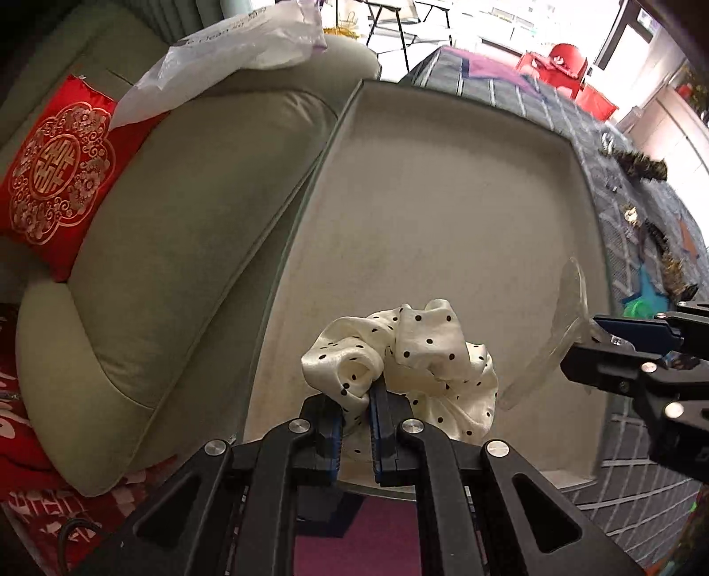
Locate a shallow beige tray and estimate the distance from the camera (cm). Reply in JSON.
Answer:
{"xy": [443, 186], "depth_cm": 18.2}

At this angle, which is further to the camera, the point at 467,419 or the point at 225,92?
the point at 225,92

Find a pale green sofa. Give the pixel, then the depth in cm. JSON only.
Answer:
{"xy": [186, 212], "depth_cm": 29.4}

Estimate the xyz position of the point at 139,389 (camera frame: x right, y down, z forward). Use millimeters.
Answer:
(-282, 112, 258)

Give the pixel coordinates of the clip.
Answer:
(563,319)

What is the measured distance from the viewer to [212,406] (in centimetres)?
35.4

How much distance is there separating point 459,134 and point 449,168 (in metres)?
0.052

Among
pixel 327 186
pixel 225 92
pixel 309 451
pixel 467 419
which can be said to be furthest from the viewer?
pixel 225 92

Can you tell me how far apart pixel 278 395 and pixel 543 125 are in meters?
0.312

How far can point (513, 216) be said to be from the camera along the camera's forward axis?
176 mm

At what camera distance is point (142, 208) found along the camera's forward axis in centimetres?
29.9

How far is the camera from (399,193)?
0.591ft

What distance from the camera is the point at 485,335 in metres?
0.151

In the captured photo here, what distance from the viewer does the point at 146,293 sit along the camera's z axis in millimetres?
270

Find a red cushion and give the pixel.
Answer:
(58, 173)

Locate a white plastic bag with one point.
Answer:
(239, 40)

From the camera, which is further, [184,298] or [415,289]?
[184,298]

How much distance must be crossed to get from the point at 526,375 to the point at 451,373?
0.092 meters

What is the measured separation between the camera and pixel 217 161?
313 mm

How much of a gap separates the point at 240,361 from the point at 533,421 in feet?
1.225

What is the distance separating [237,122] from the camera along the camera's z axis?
331mm

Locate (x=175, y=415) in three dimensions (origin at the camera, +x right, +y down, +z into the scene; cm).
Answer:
(-27.3, 16.9, 31.9)
